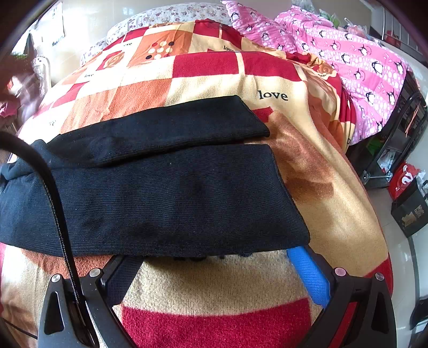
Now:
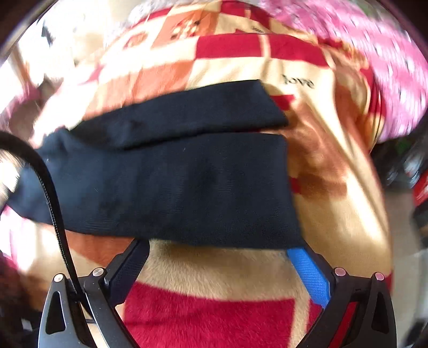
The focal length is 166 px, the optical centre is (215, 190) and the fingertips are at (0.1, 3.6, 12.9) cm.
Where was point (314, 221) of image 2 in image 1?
[308, 221]
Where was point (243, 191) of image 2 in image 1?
[239, 198]
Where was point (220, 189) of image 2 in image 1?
[213, 198]
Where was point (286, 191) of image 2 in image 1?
[282, 194]
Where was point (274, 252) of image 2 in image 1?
[277, 254]
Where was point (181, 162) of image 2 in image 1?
[168, 175]
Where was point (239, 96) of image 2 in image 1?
[219, 110]
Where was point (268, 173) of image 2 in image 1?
[260, 180]
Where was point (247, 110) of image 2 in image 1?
[229, 123]
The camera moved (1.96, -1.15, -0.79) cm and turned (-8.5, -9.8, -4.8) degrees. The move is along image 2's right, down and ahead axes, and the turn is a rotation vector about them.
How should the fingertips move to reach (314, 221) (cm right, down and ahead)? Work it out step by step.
Match in image 1: (308, 221)
Lens distortion: large, but it has little effect on this depth
Without the rotation = (308, 221) rotated by (8.5, 9.8, 4.8) degrees = (345, 208)
Parallax in x = 345 − 314 = 31 px
Pixels from centre = 345 − 215 = 130 px
Depth = (focal length × move right − pixels from centre × move ahead) / parallax = (166 × 1.96 − 130 × (-0.79)) / 31 = (325.36 − (-102.7)) / 31 = 428.06 / 31 = 13.8 cm
Right of the camera ≈ 9.7 cm
Down from the camera ≈ 3.1 cm
Offset = (right, down, depth) − fingertips = (9.7, 3.1, 13.8) − (0.1, 3.6, 12.9) = (9.6, -0.5, 0.9) cm
Between the fingers? no
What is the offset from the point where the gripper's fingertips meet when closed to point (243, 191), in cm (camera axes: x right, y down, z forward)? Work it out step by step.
Match in image 1: (239, 198)
Lens distortion: small
Without the rotation = (239, 198) rotated by (8.5, 9.8, 4.8) degrees = (269, 176)
Parallax in x = 269 − 243 = 26 px
Pixels from centre = 269 − 215 = 54 px
Depth = (focal length × move right − pixels from centre × move ahead) / parallax = (166 × 1.96 − 54 × (-0.79)) / 26 = (325.36 − (-42.66)) / 26 = 368.02 / 26 = 14.2 cm
Right of the camera = (x − centre x) × depth / focal length = (243 − 215) × 14.2 / 166 = 2.4 cm
Down from the camera = (y − centre y) × depth / focal length = (191 − 190) × 14.2 / 166 = 0.1 cm
Offset = (right, down, depth) − fingertips = (2.4, 0.1, 14.2) − (0.1, 3.6, 12.9) = (2.3, -3.5, 1.3) cm
Between the fingers? no
